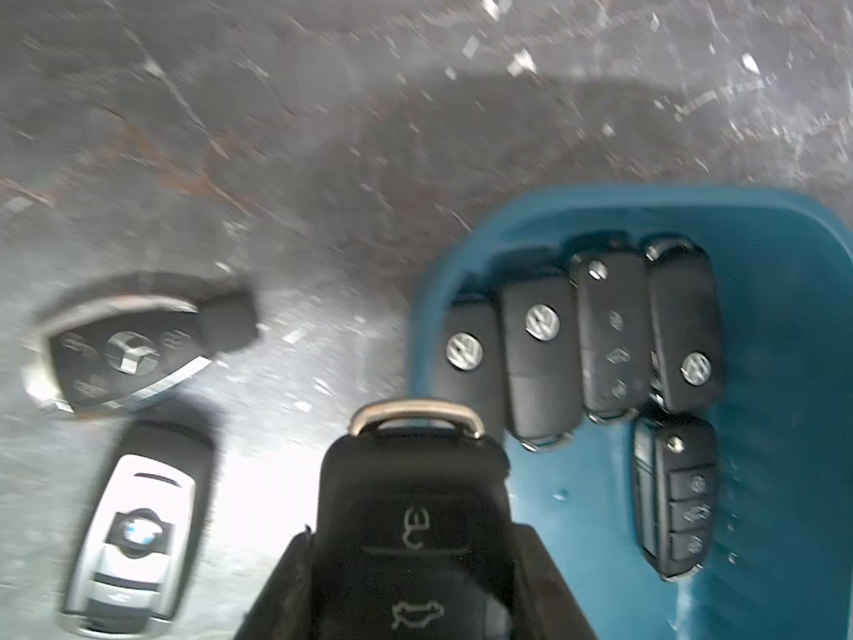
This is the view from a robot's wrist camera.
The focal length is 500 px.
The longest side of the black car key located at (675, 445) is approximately 6.9 cm.
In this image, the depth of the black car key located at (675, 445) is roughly 21.1 cm.
